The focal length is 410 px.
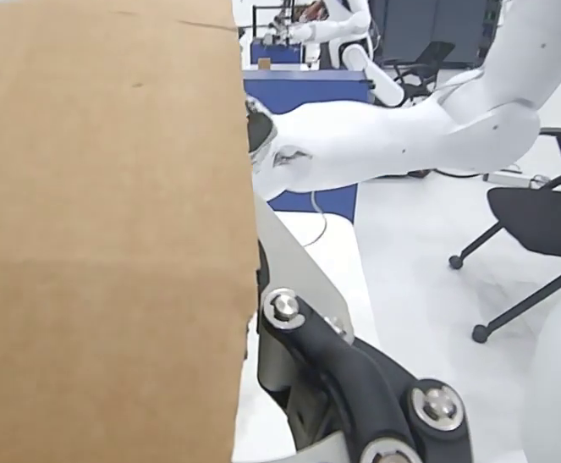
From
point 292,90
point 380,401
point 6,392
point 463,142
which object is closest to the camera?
point 6,392

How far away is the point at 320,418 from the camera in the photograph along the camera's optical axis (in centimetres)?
8.2

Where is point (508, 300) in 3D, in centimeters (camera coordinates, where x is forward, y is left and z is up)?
(167.5, -89.0, -26.8)

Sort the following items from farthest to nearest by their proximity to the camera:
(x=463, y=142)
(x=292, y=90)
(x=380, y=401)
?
1. (x=292, y=90)
2. (x=463, y=142)
3. (x=380, y=401)

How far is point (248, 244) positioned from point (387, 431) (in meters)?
0.039

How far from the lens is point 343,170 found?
0.482 meters

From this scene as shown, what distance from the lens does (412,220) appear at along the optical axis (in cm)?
223.8

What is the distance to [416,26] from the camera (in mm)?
5507

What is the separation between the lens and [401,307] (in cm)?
163.6

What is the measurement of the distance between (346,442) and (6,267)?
6.3 centimetres

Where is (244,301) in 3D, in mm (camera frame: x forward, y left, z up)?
(66, 6, -11)

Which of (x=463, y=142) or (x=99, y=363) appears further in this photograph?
(x=463, y=142)

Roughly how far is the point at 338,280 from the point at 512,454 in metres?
0.502

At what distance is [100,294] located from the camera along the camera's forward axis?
0.202 feet

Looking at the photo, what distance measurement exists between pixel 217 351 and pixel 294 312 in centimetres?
2.7

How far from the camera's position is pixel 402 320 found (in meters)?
1.571

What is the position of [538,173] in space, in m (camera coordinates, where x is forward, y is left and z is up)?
(2.778, -1.701, 0.388)

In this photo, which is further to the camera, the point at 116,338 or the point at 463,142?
the point at 463,142

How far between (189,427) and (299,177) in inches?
16.57

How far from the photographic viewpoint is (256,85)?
5.005 feet

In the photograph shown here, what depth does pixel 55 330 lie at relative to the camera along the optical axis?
2.31 inches

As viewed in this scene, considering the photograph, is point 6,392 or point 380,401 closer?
point 6,392

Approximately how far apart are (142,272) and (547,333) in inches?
16.75
